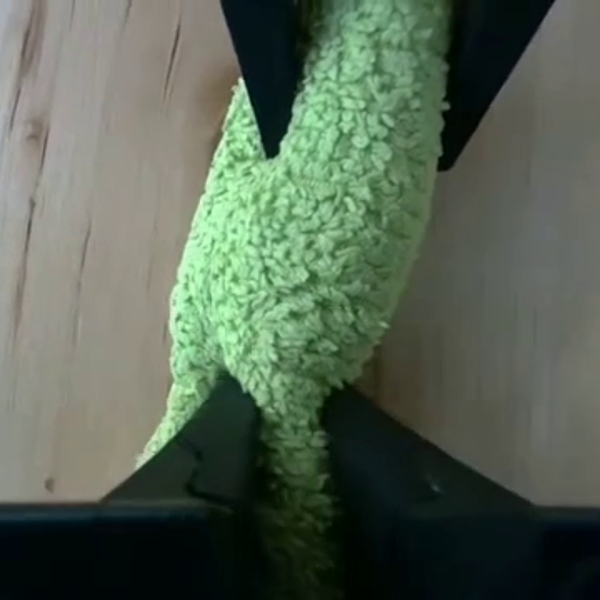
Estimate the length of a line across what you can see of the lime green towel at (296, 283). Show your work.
Physical span: about 3.8 cm
Endpoints: (181, 256), (394, 306)
Span in pixels = sqrt((394 - 181)^2 + (306 - 256)^2) = 219 px
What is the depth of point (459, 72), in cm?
8.6
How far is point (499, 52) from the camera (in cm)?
8.2
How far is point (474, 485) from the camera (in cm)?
6.3
